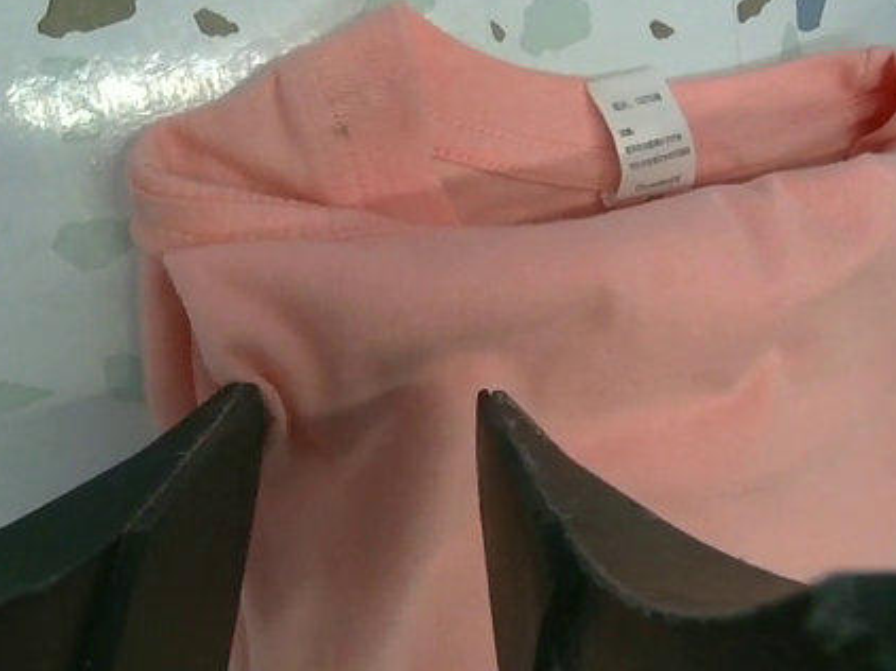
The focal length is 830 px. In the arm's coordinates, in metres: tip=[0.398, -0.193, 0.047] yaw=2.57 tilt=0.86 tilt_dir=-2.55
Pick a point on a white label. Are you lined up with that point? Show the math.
White label: at (650, 134)
Going straight down, the gripper lands at: (348, 395)
Gap right in the image ~ 0.089 m
Gap up in the image ~ 0.054 m
Image right, in the arm's axes = (cos(yaw), sin(yaw)) = (cos(2.57), sin(2.57)) = (-0.841, 0.541)
Image up, in the arm's axes = (-sin(yaw), cos(yaw)) = (-0.541, -0.841)
Move = gap right * image right + gap up * image up = 0.089 * (-0.841, 0.541) + 0.054 * (-0.541, -0.841) = (-0.104, 0.003) m
New position = tip + move = (0.398, -0.193) + (-0.104, 0.003) = (0.294, -0.190) m
Length of the move = sqrt((-0.104)**2 + 0.003**2) = 0.104 m
Lined up (within 0.02 m)? 0.104 >= 0.02, so no
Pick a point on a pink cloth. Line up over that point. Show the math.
Pink cloth: at (773, 349)
Going straight down, the gripper lands at: (348, 395)
Gap right in the image ~ 0.105 m
Gap up in the image ~ 0.002 m
Image right, in the arm's axes = (cos(yaw), sin(yaw)) = (cos(2.57), sin(2.57)) = (-0.841, 0.541)
Image up, in the arm's axes = (-sin(yaw), cos(yaw)) = (-0.541, -0.841)
Move = gap right * image right + gap up * image up = 0.105 * (-0.841, 0.541) + 0.002 * (-0.541, -0.841) = (-0.089, 0.055) m
New position = tip + move = (0.398, -0.193) + (-0.089, 0.055) = (0.309, -0.138) m
Length of the move = sqrt((-0.089)**2 + 0.055**2) = 0.105 m
Already lined up (within 0.02 m)? 0.105 >= 0.02, so no
